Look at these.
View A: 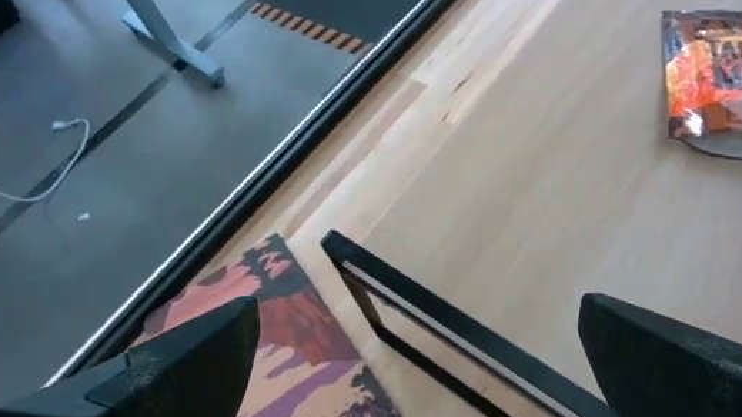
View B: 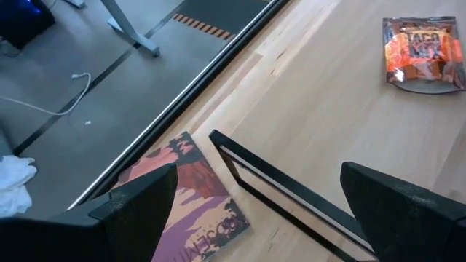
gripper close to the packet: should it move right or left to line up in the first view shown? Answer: Right.
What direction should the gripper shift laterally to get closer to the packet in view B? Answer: Right.
